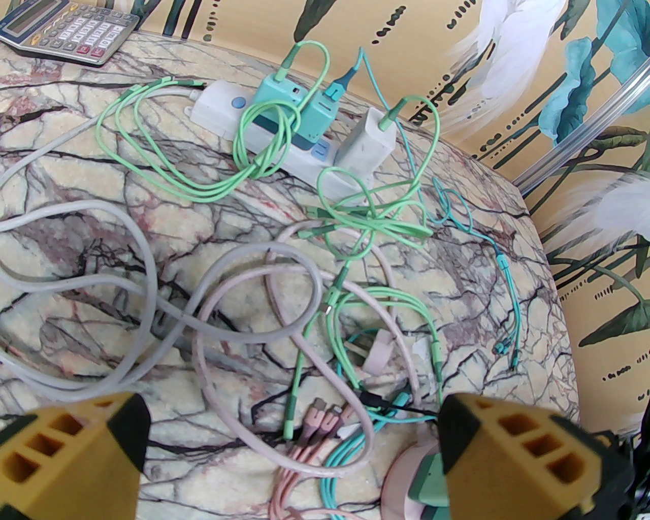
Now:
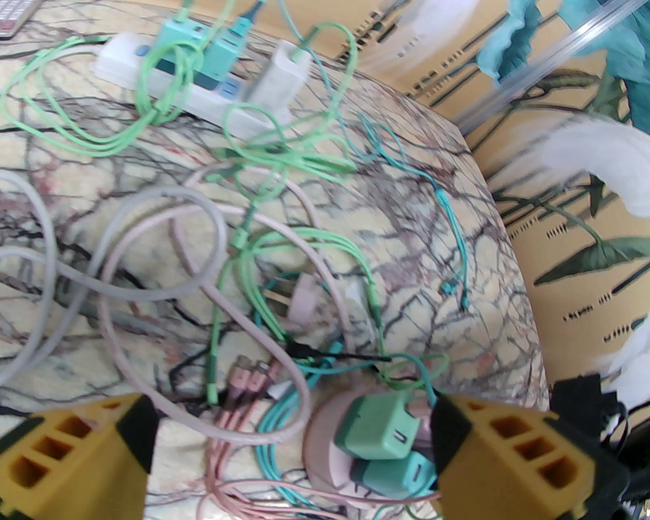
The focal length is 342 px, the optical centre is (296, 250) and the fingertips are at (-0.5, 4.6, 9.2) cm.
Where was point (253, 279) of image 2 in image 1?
[337, 332]
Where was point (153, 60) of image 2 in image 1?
[252, 115]
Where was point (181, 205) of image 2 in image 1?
[283, 261]
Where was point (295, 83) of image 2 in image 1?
[384, 152]
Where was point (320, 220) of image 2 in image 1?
[395, 280]
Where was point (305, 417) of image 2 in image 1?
[371, 460]
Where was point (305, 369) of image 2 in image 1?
[373, 416]
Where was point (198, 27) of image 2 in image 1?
[295, 88]
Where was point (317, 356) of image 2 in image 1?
[387, 406]
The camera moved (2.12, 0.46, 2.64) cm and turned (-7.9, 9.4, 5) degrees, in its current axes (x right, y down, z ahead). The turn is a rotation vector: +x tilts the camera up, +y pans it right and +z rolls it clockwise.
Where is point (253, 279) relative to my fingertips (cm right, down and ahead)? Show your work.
In image 1: (337, 332)
Lens distortion: small
Corrected for the turn = (337, 332) rotated by (7.9, -9.4, -5) degrees = (285, 282)
Shift in x = 285 − 253 = 32 px
Pixels from centre = 285 − 296 = -11 px
Depth = (focal length × move right − pixels from centre × move ahead) ÷ shift = (342 × 2.12 − (-11) × 2.64) ÷ 32 = (725.04 − (-29.04)) ÷ 32 = 754.08 ÷ 32 = 23.6 cm
Right of the camera = (x − centre x) × depth ÷ focal length = (253 − 296) × 23.6 ÷ 342 = -3.0 cm
Down from the camera = (y − centre y) × depth ÷ focal length = (279 − 250) × 23.6 ÷ 342 = 2.0 cm
Offset = (right, down, depth) − fingertips = (-3.0, 2.0, 23.6) − (-0.5, 4.6, 9.2) = (-2.5, -2.6, 14.4) cm
Is that point where the fingertips would close? no
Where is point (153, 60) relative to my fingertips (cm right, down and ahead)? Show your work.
In image 1: (252, 115)
Lens distortion: too large to triangulate
Depth by eye ≈ 21.7 cm
Right of the camera ≈ -11.2 cm
Down from the camera ≈ -14.9 cm
Offset = (right, down, depth) − fingertips = (-11.2, -14.9, 21.7) − (-0.5, 4.6, 9.2) = (-10.7, -19.5, 12.5) cm
Is that point where the fingertips would close? no
